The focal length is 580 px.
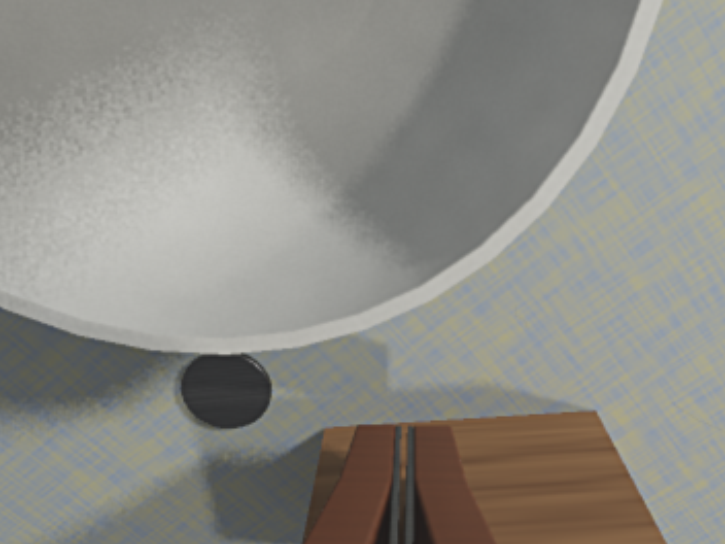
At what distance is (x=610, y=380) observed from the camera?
157mm

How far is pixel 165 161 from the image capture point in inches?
5.10

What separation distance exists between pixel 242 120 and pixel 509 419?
105mm

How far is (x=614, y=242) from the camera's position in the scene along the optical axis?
0.466 feet

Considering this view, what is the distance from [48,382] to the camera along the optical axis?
16.7cm

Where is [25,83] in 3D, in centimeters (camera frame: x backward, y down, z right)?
(-12.2, -3.7, -6.6)

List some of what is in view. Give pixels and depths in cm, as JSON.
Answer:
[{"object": "coin", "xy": [227, 390], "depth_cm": 16.2}, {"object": "block", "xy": [544, 534], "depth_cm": 12.3}, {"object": "bowl", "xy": [258, 75], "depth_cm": 13.0}]

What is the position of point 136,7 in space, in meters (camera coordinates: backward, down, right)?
(-0.126, -0.056, -0.047)

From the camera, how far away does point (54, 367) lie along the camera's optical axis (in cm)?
16.5

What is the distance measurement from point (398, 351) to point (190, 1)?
9.6 cm

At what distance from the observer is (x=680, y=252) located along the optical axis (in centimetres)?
14.2

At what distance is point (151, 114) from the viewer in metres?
0.131

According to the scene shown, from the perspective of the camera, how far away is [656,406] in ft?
0.522
